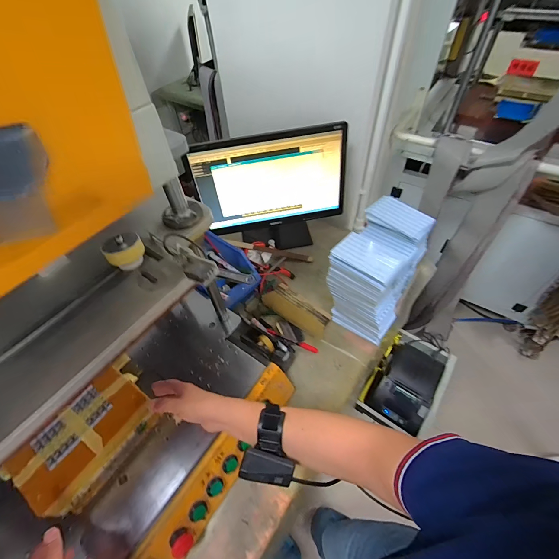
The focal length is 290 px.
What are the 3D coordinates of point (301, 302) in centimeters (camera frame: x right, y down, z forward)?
(6.1, 6.3, 79.6)

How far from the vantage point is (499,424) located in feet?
4.10

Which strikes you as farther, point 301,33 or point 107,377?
point 301,33

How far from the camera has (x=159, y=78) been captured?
79.70 inches

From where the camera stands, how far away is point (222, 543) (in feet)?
1.69

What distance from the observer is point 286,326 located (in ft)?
2.52

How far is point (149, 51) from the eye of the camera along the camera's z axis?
187.6 cm

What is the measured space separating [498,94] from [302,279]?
1.19 meters

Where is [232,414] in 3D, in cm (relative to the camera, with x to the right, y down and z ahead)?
(-6.9, 19.8, 41.8)

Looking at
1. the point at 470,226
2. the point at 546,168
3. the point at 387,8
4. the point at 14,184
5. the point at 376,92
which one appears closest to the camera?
the point at 14,184

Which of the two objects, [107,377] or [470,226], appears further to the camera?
[470,226]

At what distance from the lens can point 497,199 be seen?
0.93 meters

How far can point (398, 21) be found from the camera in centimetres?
64.0

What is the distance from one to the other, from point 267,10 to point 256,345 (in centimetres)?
94.1

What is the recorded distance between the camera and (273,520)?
0.53 m

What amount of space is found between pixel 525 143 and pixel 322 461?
94.0cm

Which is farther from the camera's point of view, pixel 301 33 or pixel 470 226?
pixel 470 226

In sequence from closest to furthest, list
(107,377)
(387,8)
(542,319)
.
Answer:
1. (107,377)
2. (387,8)
3. (542,319)

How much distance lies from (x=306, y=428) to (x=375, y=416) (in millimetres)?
480

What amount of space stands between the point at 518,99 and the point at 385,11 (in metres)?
0.87

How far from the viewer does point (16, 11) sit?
15.8cm

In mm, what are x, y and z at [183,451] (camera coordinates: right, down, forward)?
(-181, 326, 540)

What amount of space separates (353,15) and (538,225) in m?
0.98
